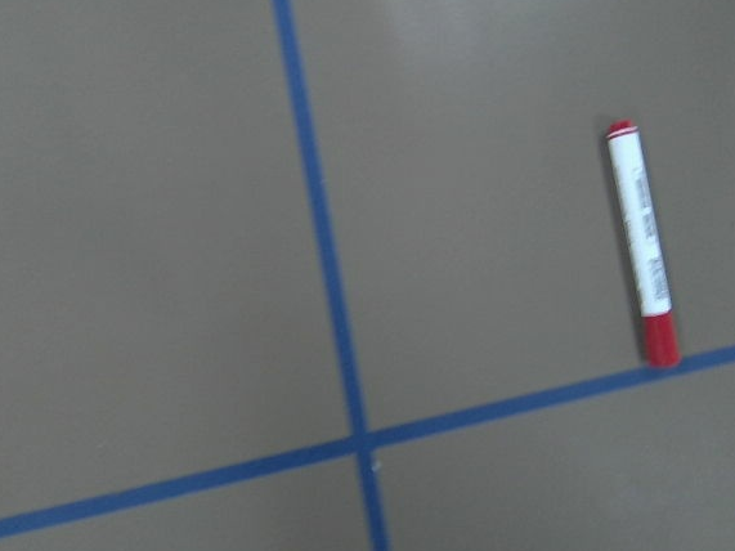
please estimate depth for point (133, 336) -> 33.6 centimetres
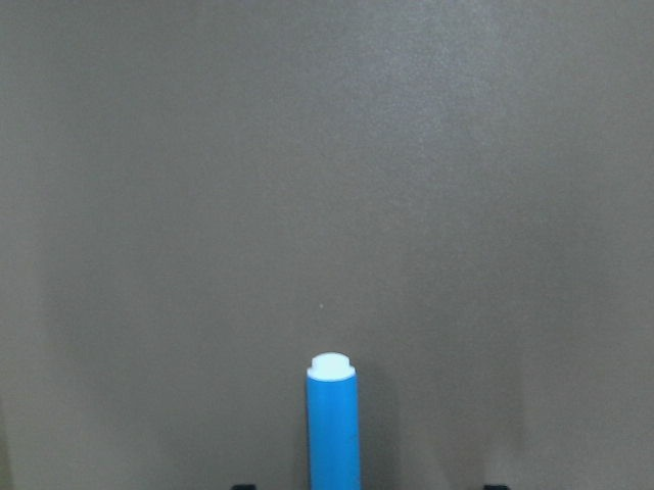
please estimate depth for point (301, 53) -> 16.6 centimetres
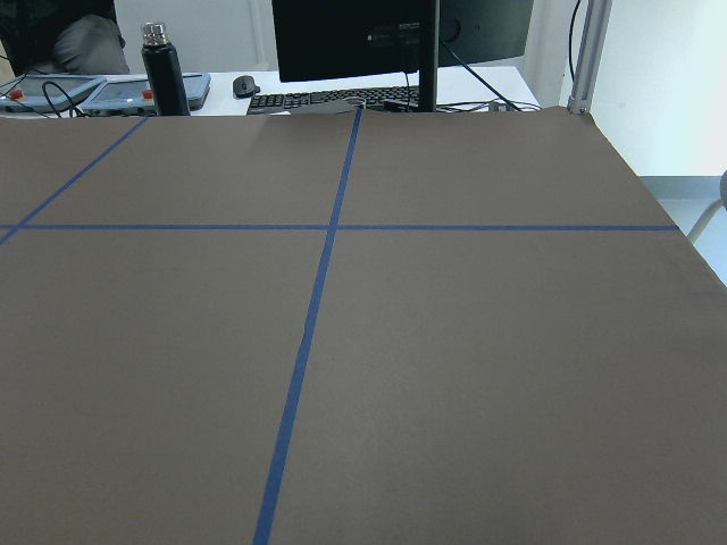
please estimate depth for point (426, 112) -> 94.8 centimetres
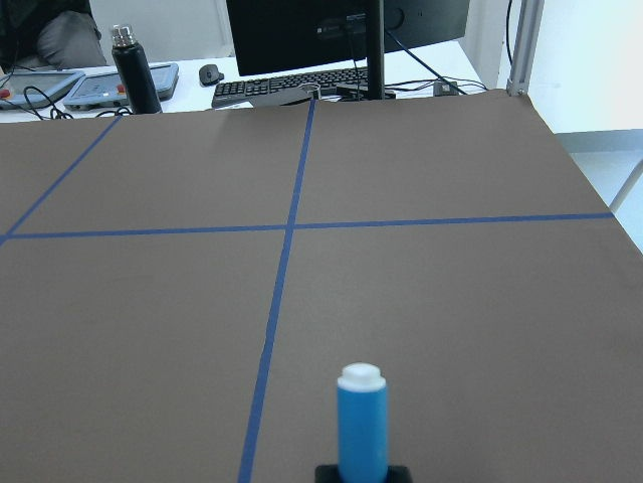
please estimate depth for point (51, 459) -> 38.3 centimetres
